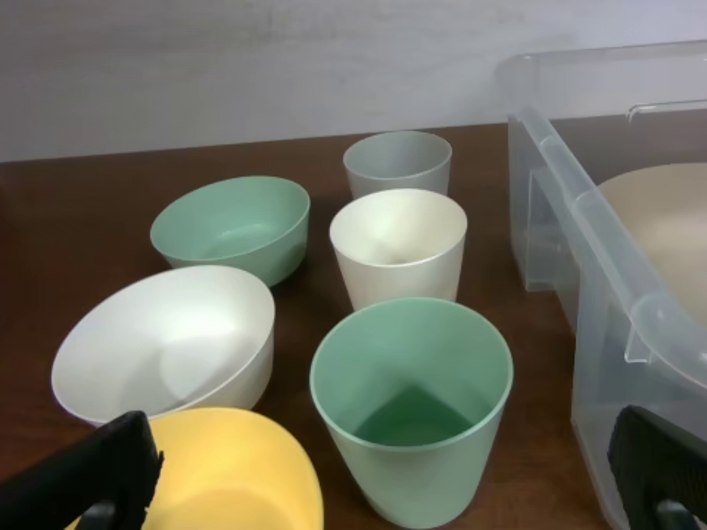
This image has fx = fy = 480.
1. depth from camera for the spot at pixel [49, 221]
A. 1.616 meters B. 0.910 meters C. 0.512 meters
C
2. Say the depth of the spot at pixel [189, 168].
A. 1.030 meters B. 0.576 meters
B
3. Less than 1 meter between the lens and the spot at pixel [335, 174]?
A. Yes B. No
A
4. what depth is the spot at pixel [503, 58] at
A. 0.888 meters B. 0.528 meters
B
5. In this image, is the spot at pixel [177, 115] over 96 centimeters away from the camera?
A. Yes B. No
B
